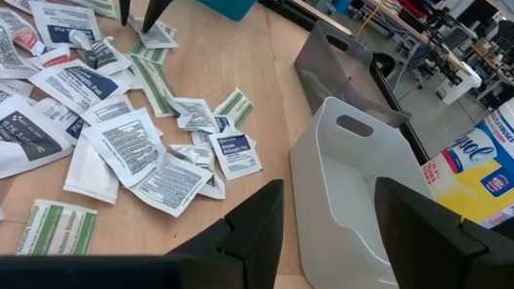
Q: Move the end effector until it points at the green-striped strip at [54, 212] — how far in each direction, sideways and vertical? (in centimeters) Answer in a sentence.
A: The end effector points straight at the green-striped strip at [54, 212] after shifting 16.3cm left and 5.7cm down.
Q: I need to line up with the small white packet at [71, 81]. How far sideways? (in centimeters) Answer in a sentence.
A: I need to move sideways to line up with the small white packet at [71, 81], and the move is 19.5cm left.
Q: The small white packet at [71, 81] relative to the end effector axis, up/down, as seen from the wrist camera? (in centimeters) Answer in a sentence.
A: For the arm to point straight at the small white packet at [71, 81], its up/down shift in the gripper's own frame is 0.7cm up.
